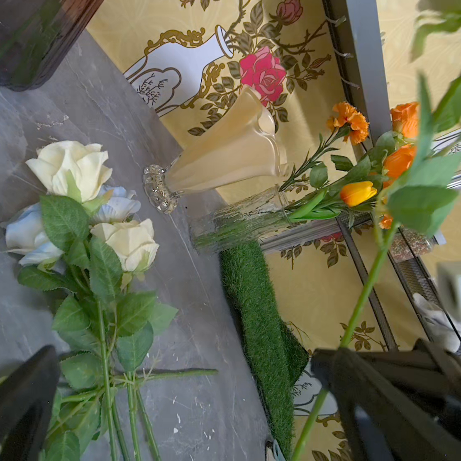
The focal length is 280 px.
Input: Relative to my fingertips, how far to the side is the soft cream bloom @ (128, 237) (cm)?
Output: 7 centimeters left.
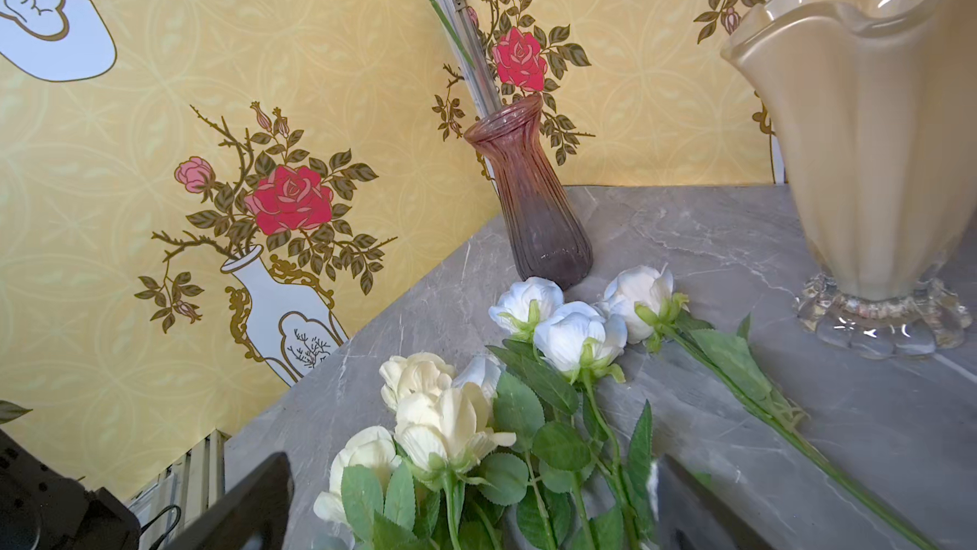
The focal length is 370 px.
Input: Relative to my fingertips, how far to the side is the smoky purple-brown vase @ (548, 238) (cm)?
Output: 10 centimeters right.
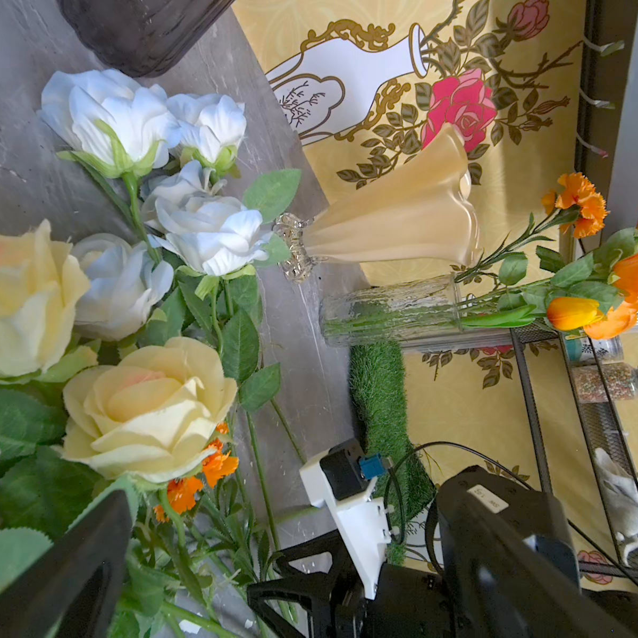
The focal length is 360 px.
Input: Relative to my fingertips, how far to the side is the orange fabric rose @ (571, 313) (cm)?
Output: 30 centimeters right.
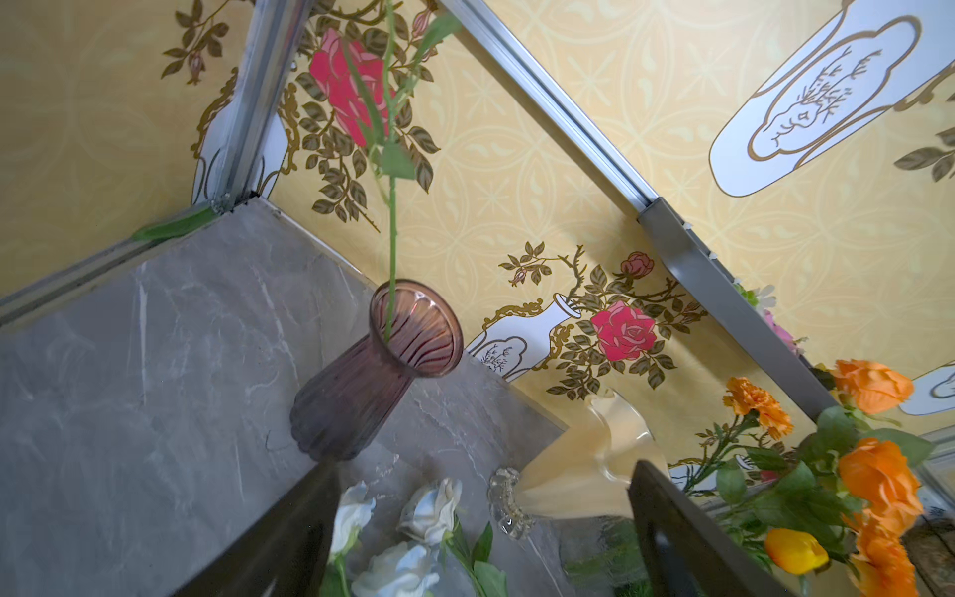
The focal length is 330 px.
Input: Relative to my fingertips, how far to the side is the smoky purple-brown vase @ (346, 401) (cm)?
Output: 13 centimeters left.
